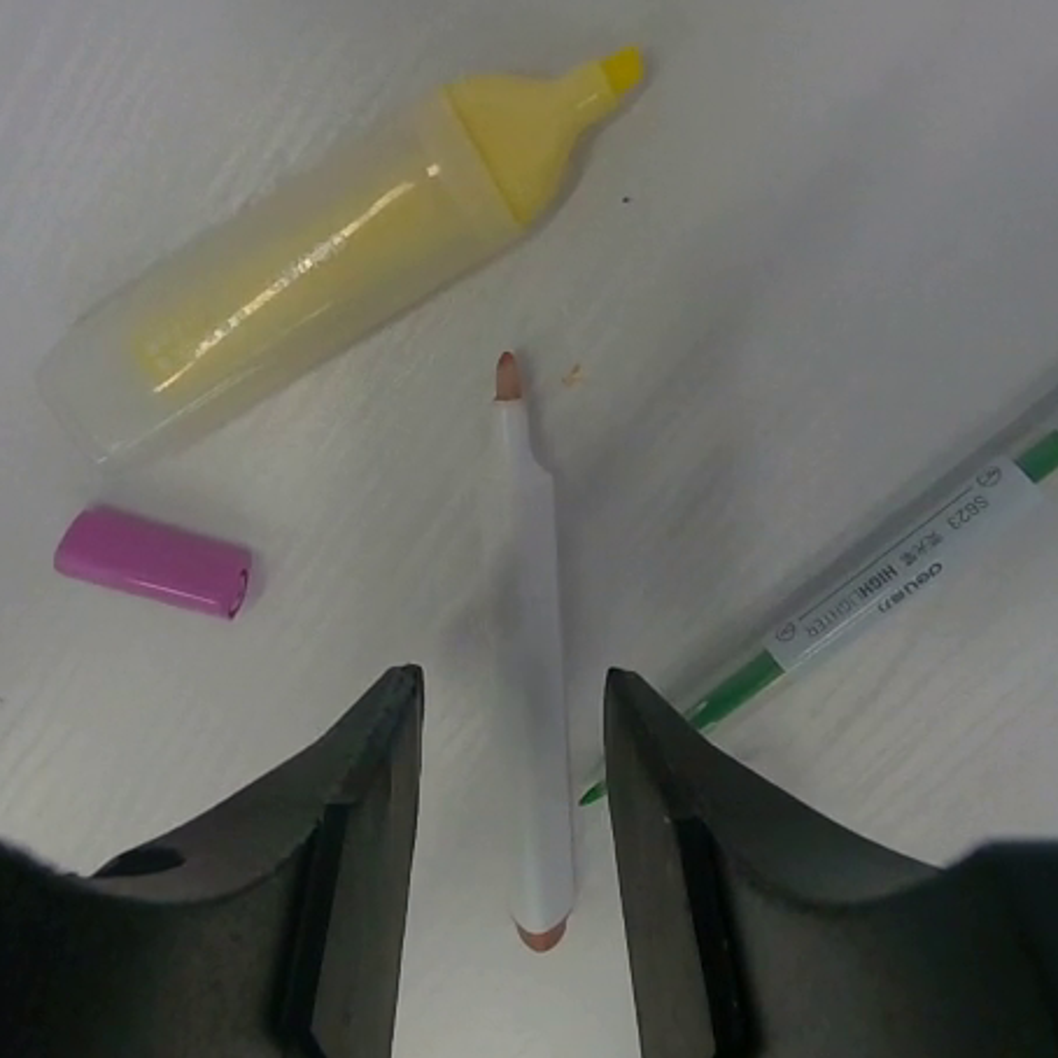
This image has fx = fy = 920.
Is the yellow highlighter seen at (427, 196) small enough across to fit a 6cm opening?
yes
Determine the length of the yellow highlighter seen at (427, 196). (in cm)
My estimate is 11cm.
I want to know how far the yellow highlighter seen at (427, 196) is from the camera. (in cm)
It's 13cm away.
